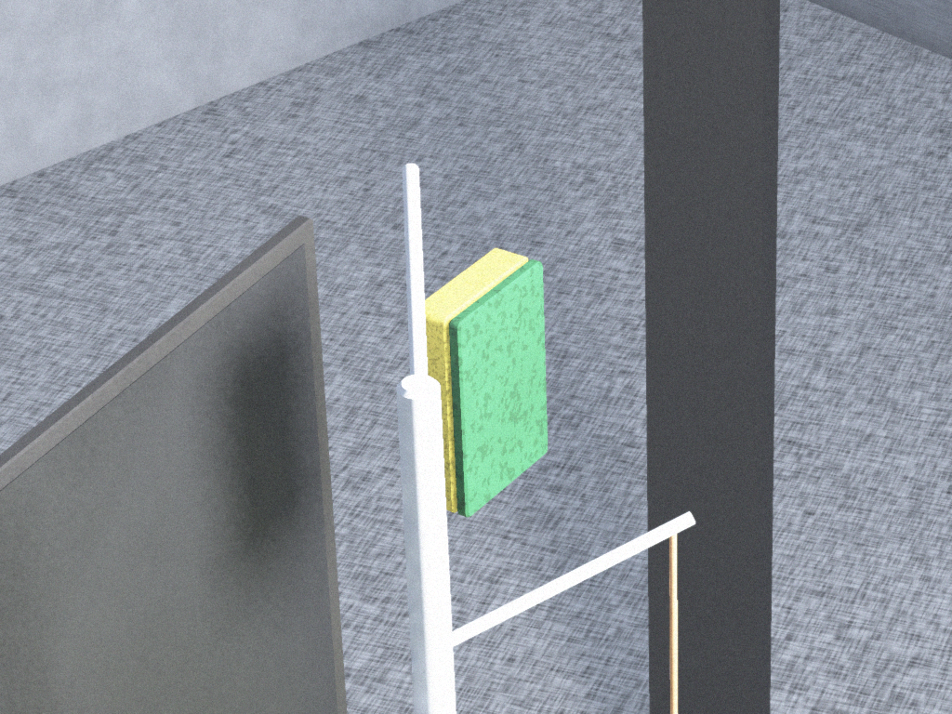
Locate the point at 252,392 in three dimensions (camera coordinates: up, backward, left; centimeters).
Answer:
(-1.6, -147.8, 10.1)

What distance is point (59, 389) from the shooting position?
3.952 metres

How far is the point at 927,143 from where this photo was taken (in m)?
4.421

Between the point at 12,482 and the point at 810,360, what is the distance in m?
2.689

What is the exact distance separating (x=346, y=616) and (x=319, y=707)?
192.2 cm

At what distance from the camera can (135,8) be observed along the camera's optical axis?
4453 millimetres

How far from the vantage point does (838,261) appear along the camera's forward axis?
415.3 centimetres

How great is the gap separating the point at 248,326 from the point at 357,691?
1982 mm

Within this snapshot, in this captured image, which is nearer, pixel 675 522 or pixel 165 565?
pixel 675 522

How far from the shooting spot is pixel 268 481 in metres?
1.509

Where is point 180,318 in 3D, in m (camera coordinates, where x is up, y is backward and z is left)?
(0.017, -1.416, 0.128)

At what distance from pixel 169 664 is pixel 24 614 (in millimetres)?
128

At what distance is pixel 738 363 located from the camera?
278.7 centimetres

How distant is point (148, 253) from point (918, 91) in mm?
1116

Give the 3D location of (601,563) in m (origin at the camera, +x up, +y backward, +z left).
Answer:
(-0.079, -1.250, -0.048)

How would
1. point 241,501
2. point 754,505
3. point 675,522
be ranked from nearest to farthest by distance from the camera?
point 675,522 < point 241,501 < point 754,505

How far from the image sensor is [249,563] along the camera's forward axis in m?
1.512

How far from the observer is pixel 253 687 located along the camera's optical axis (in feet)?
5.062

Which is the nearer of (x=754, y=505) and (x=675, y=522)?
(x=675, y=522)

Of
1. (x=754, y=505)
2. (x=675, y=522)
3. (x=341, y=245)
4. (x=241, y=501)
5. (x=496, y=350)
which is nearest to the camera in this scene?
(x=675, y=522)

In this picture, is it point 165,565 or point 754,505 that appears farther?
point 754,505

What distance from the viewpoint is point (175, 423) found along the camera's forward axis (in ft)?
4.677

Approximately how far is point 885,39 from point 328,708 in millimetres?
3220
